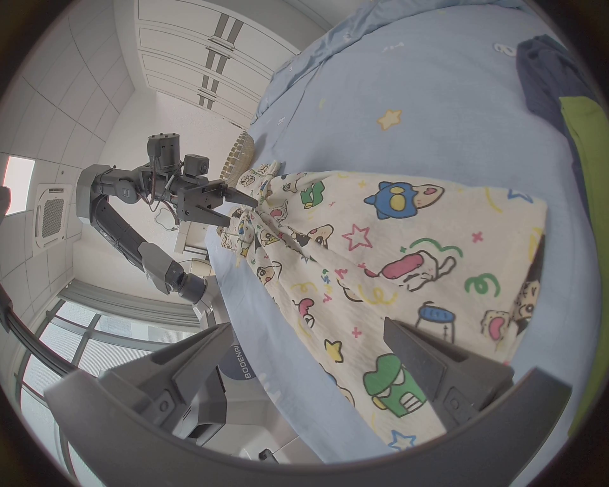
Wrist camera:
[request] How far off is the surface at (443,191) from whoever took this picture? Measure in centimeters.
[reply] 8.8 centimetres.
[request] At what distance from the camera does the surface at (265,228) appear? Measure in centimeters.
[reply] 25.0 centimetres.
[request] What's the depth to the surface at (272,274)? Measure in centimeters.
[reply] 25.0 centimetres.
[request] Camera-to-surface at (270,265) range? Measure in centimeters.
[reply] 26.4 centimetres.
